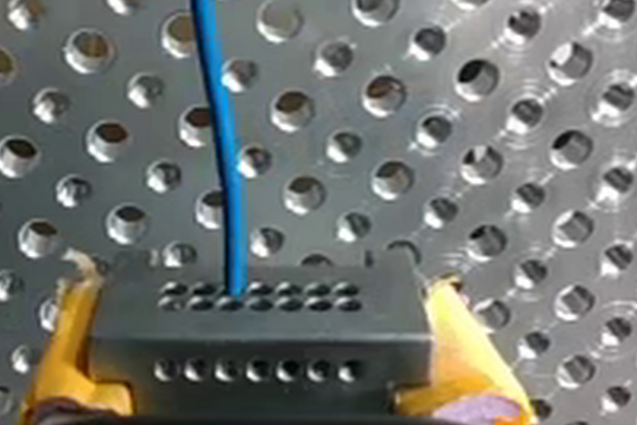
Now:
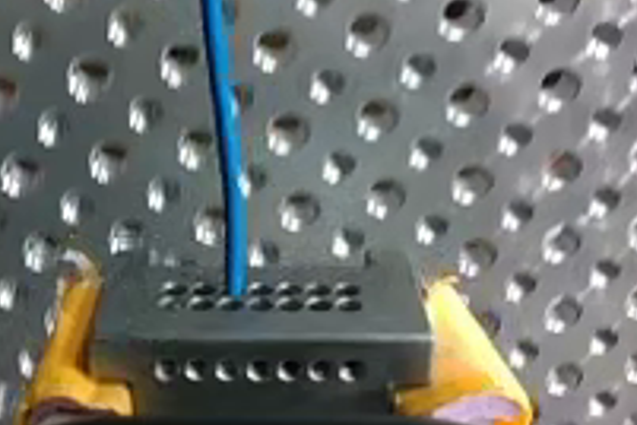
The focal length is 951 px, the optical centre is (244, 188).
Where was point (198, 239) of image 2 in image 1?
hidden
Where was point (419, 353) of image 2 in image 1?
on the gripper
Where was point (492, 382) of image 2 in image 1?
on the gripper
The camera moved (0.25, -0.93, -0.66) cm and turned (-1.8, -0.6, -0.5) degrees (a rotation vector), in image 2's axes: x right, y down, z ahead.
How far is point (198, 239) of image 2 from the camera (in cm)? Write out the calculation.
Match in image 1: hidden, so can't triangulate
Depth by eye ≈ 22.2 cm
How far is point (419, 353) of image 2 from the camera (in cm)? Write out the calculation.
Match in image 1: it moves with the camera, so can't triangulate
Depth by eye ≈ 11.3 cm
